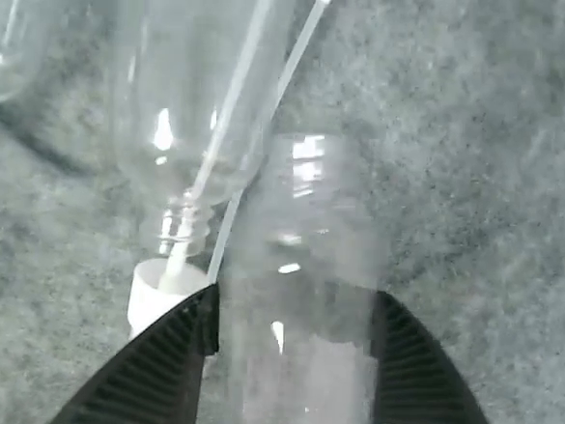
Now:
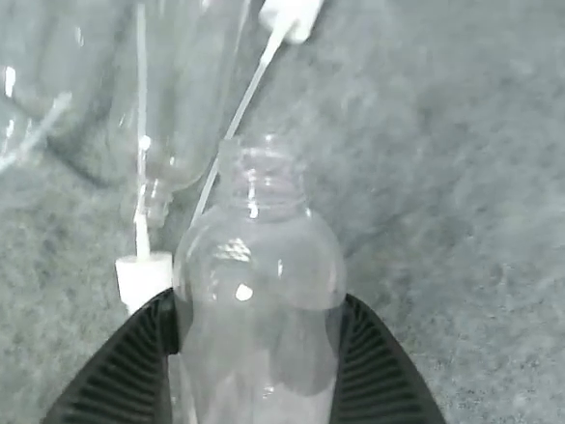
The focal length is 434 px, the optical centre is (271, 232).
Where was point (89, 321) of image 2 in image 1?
[60, 338]
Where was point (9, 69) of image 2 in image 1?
out of view
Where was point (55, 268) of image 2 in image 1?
[15, 274]
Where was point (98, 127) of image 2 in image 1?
[64, 85]
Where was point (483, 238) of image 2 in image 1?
out of view
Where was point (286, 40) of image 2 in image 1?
out of view
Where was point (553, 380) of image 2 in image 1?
out of view
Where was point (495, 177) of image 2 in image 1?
out of view
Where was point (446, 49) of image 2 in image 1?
out of view
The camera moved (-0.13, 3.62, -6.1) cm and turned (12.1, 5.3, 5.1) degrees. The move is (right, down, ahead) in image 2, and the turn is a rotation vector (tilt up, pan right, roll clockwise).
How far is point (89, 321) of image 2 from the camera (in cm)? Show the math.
Same point in image 1: (60, 338)
Lens distortion: small
Without the rotation = (60, 338) rotated by (-12.1, -5.3, -5.1) degrees = (3, 475)
Parallax in y = 475 - 321 = 154 px
Pixels from centre = 475 - 232 = 243 px
Depth = (focal length × move down - pixels from centre × move ahead) / parallax = (434 × 3.62 - 243 × (-6.1)) / 154 = (1571.08 - (-1482.3)) / 154 = 3053.38 / 154 = 19.8 cm
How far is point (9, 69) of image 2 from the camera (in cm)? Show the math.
Same point in image 1: out of view, so can't triangulate
Depth ≈ 18.5 cm
